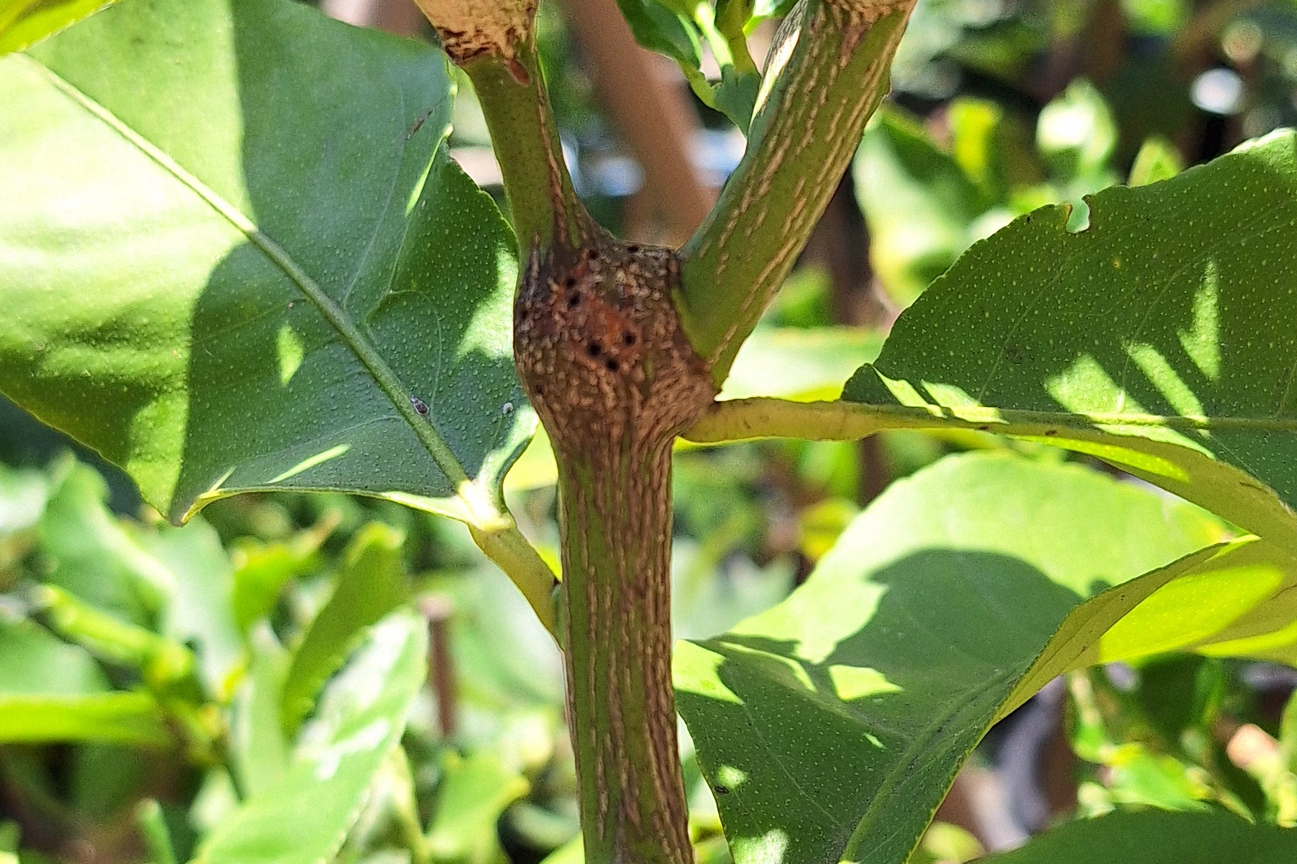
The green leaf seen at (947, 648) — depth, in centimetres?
It's roughly 26.1 cm from the lens.

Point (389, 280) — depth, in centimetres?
It's roughly 24.6 cm from the lens.

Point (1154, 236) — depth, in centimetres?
It's roughly 21.8 cm from the lens.

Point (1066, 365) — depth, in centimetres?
It's roughly 21.3 cm from the lens.

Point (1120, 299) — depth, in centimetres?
It's roughly 21.7 cm from the lens.

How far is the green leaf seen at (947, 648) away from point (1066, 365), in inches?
2.1 in

